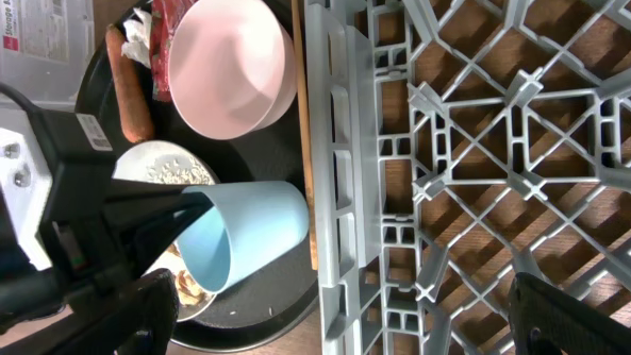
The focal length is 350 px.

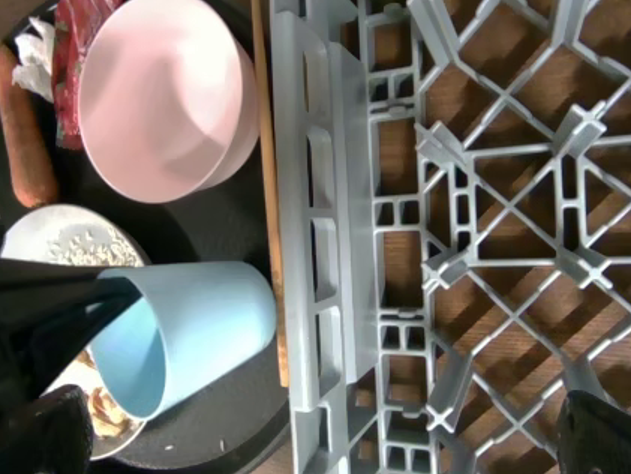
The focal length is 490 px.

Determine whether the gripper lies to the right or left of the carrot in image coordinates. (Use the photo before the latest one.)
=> right
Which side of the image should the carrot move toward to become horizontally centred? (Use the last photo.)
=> right
